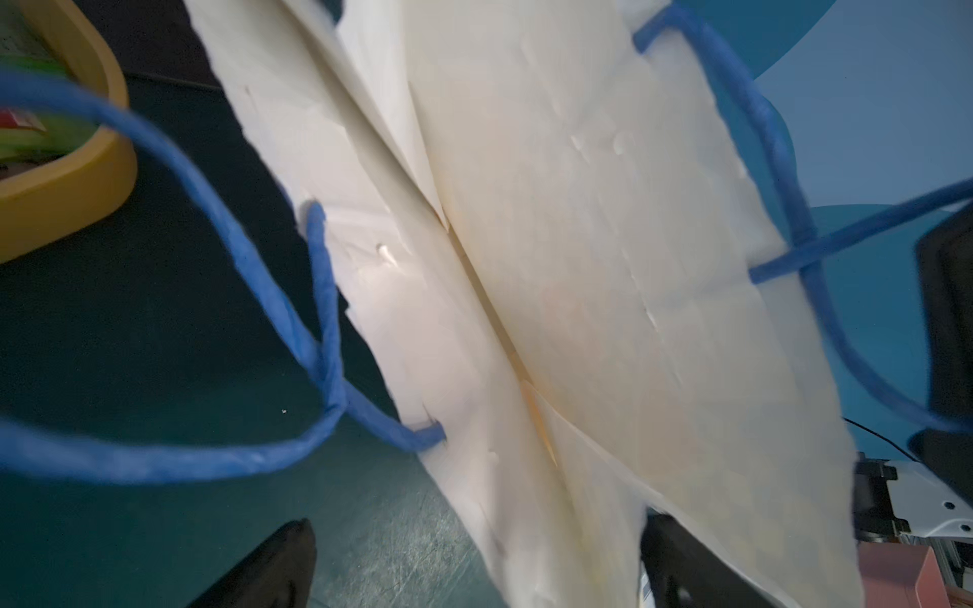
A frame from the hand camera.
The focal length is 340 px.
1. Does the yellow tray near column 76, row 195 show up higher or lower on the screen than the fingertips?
higher
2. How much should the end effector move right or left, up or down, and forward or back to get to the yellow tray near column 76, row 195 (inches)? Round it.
left 7 in, up 3 in, forward 4 in
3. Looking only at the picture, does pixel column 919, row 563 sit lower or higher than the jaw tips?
lower
